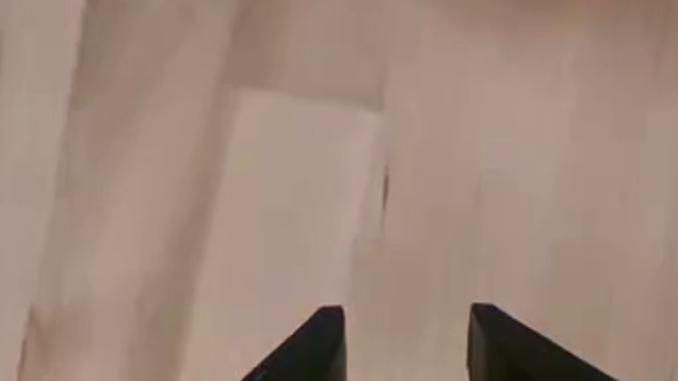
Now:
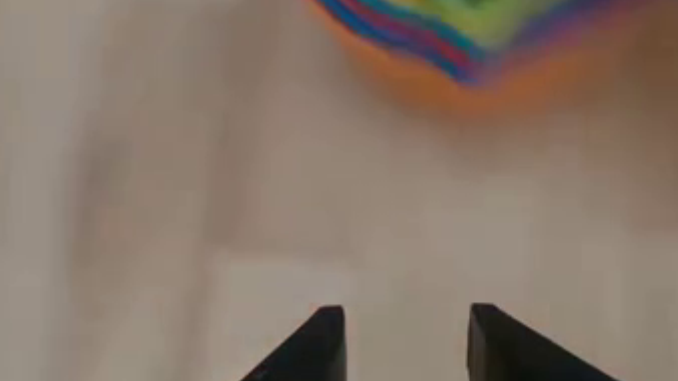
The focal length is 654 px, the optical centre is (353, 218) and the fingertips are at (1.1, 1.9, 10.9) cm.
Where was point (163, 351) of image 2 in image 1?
[173, 204]
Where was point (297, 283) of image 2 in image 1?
[322, 137]
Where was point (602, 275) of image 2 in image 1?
[651, 162]
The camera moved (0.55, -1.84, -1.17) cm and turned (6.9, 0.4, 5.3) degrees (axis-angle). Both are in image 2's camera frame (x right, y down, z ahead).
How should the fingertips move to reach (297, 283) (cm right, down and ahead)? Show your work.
Match in image 1: (322, 137)
Lens distortion: small
With the camera's turn undone = (322, 137) rotated by (-6.9, -0.4, -5.3) degrees = (314, 219)
Disparity in y = 219 - 283 = -64 px
Pixels from centre = 219 - 218 = 1 px
Depth = (focal length · move down - pixels from centre · move ahead) / disparity = (654 · (-1.84) - 1 · (-1.17)) / (-64) = (-1203.36 - (-1.17)) / (-64) = -1202.19 / (-64) = 18.8 cm
Right of the camera = (x - centre x) · depth / focal length = (297 - 353) · 18.8 / 654 = -1.6 cm
Down from the camera = (y - centre y) · depth / focal length = (283 - 218) · 18.8 / 654 = 1.9 cm
From the fingertips = (right, down, depth) - fingertips = (-1.6, 1.9, 18.8) - (1.1, 1.9, 10.9) = (-2.7, 0.0, 7.9) cm
Would closing now pinch that exact spot? no
